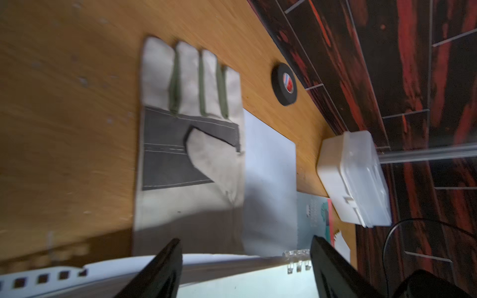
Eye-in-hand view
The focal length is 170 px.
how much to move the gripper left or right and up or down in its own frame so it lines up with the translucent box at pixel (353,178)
right by 11.0 inches / down by 6.4 inches
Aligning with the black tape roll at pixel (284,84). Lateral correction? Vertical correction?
right by 3.6 inches / up by 1.7 inches
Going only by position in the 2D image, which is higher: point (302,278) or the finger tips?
the finger tips
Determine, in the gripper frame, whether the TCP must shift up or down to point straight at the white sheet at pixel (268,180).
down
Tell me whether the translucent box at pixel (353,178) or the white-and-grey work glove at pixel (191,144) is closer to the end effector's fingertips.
the white-and-grey work glove
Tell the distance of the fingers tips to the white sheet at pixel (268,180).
8.5 inches
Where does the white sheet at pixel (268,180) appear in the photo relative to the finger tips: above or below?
above
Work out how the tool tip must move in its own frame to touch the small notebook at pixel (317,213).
right by 7.7 inches / down by 9.9 inches / forward by 10.2 inches
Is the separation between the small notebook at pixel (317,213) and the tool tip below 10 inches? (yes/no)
no
